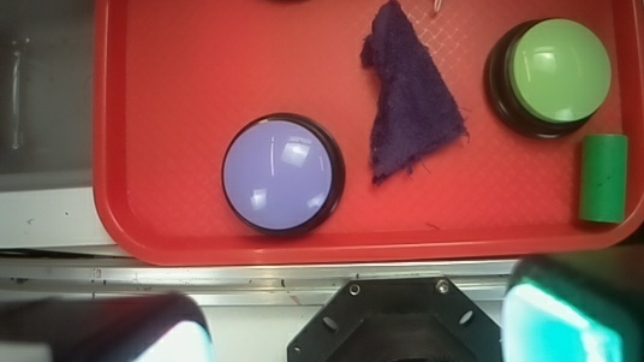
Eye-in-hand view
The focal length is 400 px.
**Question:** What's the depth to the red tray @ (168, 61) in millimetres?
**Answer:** ~290mm.

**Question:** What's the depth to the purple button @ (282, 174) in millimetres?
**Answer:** ~257mm.

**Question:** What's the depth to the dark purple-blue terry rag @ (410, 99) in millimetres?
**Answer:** ~270mm.

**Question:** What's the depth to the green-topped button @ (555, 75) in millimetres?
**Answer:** ~265mm.

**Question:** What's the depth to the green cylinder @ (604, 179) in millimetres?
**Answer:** ~274mm.

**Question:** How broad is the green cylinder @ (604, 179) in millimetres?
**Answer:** ~31mm.

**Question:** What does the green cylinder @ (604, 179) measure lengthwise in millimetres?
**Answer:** ~63mm.

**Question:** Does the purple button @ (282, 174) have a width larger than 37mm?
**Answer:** Yes.

